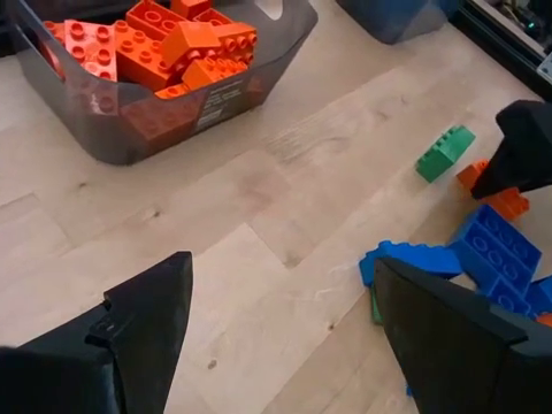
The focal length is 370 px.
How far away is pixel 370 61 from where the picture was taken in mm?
461

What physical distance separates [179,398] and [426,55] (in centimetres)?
51.7

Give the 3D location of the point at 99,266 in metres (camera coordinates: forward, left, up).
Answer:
(0.217, 0.107, -0.036)

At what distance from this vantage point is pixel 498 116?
293 millimetres

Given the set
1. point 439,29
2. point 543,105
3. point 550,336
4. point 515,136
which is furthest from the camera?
point 439,29

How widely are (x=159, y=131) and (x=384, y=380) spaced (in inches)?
8.86

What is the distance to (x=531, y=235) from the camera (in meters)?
0.39

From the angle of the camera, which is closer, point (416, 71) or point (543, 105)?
point (543, 105)

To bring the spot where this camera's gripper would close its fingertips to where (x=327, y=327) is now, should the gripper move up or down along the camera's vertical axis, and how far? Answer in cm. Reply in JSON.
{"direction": "down", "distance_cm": 6.1}

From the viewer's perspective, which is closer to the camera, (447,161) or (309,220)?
(309,220)

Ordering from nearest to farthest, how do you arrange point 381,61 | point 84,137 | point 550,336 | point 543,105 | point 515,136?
1. point 550,336
2. point 84,137
3. point 515,136
4. point 543,105
5. point 381,61

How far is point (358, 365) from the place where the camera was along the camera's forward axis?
0.25m

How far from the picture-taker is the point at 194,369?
0.683 ft

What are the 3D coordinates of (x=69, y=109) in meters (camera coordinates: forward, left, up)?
(0.228, 0.132, 0.062)

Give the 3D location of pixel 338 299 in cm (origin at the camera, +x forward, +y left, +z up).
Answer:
(26.9, -4.4, -6.6)

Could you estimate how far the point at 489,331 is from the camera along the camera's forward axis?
6.5 cm

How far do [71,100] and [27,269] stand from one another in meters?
0.10

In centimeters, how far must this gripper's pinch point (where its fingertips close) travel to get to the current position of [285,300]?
14.9

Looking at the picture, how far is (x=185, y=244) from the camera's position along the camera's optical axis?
24.6 cm

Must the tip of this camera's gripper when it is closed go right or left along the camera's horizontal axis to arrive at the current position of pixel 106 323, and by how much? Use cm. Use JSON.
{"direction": "left", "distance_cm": 3.2}

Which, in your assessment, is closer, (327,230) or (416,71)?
(327,230)

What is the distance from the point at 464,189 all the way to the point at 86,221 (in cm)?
35.1

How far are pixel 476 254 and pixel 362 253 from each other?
96 mm

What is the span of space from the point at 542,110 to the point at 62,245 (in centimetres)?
35.2

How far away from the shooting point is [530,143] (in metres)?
0.28

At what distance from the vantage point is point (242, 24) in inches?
11.86

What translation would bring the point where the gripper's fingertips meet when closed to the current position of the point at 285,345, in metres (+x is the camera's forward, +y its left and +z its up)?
(0.126, -0.004, -0.067)
